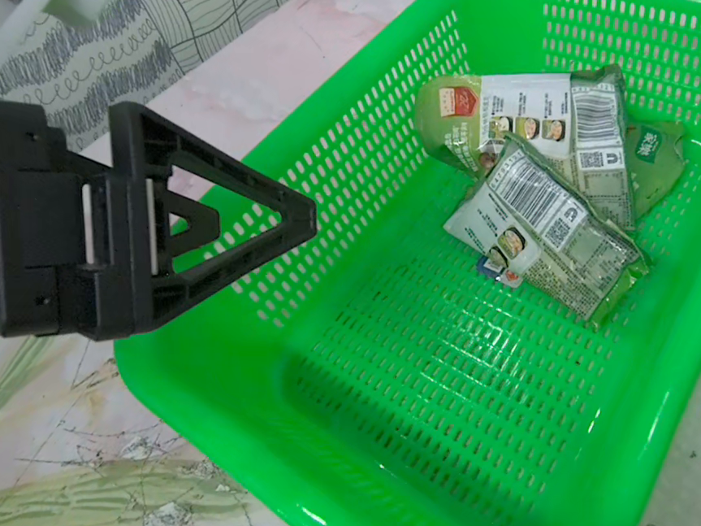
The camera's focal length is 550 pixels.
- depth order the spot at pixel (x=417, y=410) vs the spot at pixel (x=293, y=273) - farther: the spot at pixel (x=293, y=273)
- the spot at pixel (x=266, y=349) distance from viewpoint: 36.8 cm
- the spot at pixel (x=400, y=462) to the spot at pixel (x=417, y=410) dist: 2.8 cm
